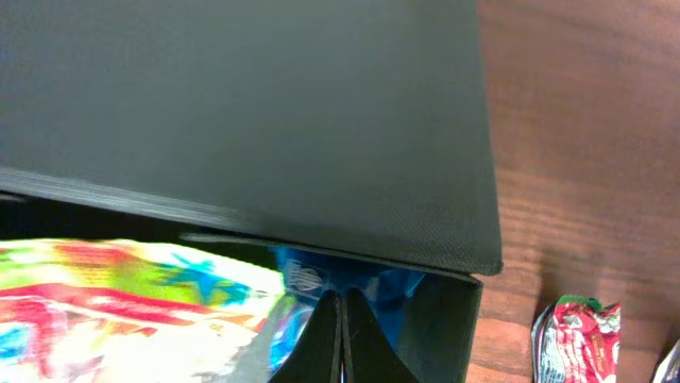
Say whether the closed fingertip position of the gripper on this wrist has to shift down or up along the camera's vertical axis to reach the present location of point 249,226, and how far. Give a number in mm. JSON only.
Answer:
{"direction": "up", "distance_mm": 26}

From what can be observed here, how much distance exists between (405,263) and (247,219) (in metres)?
0.042

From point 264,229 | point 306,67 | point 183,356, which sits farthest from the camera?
point 183,356

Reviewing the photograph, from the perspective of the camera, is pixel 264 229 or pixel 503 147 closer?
pixel 264 229

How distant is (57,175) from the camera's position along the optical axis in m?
0.082

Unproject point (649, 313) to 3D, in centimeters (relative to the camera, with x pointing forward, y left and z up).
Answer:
(18.4, -16.8, -6.6)

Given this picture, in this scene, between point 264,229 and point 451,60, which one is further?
point 451,60

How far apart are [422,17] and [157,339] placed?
161 mm

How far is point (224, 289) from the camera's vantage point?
135mm

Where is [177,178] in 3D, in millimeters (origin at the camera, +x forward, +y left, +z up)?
(87, 40, 3)

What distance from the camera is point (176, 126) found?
0.093 meters

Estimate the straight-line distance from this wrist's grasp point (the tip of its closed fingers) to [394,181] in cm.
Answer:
4.1

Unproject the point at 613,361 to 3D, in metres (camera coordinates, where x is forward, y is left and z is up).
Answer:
(0.147, -0.119, -0.074)

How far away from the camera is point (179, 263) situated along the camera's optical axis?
0.433 ft

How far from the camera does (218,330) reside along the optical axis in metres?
0.137

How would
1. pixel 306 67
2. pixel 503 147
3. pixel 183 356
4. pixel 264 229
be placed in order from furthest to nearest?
pixel 503 147 > pixel 183 356 > pixel 306 67 > pixel 264 229

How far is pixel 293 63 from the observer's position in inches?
4.29

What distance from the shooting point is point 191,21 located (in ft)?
0.357

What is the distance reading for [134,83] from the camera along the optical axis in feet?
0.315

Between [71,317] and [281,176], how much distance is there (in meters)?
0.109

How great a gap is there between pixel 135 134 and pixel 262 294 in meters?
0.076

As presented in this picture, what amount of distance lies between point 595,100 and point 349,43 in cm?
14.9

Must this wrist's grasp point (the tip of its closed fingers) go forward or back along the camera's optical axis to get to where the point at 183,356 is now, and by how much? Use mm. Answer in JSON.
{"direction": "forward", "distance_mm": 43}

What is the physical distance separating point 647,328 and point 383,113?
0.646ft

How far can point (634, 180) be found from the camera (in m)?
0.183

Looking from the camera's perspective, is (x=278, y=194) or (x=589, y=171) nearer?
(x=278, y=194)

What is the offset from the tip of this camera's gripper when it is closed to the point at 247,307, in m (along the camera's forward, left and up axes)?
(0.042, 0.035, -0.012)
